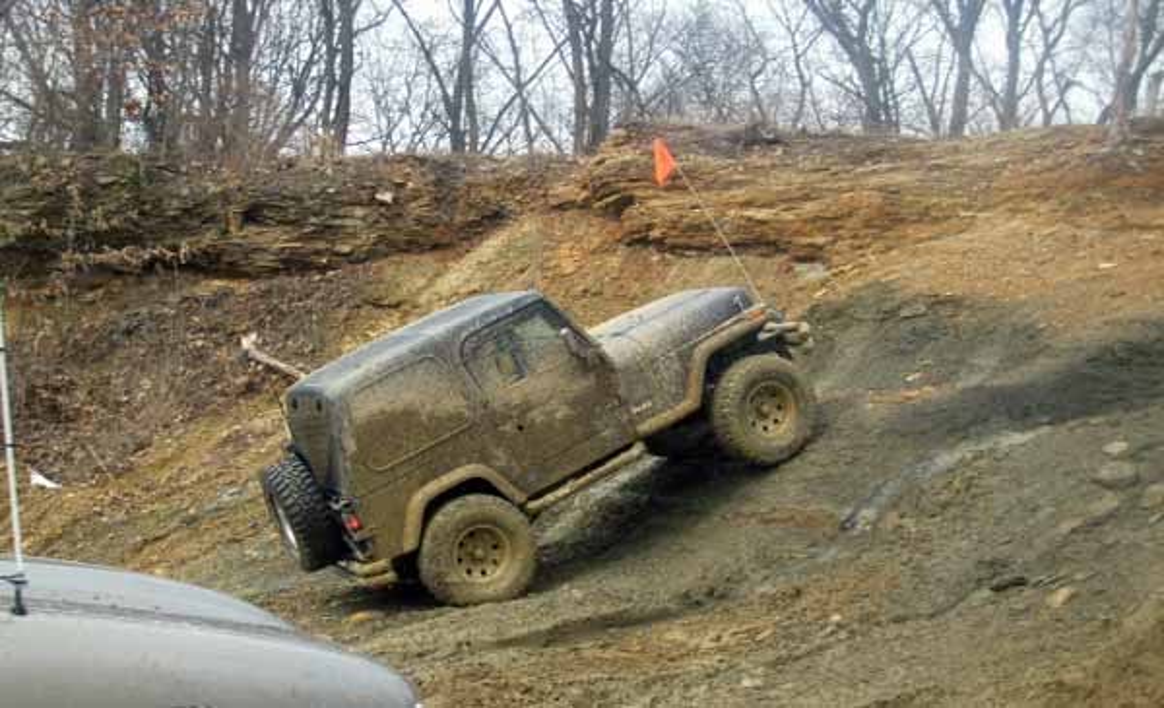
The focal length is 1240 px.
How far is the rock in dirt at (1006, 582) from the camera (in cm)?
635.9
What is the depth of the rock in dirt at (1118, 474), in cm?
711.3
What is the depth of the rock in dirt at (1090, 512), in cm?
684.0
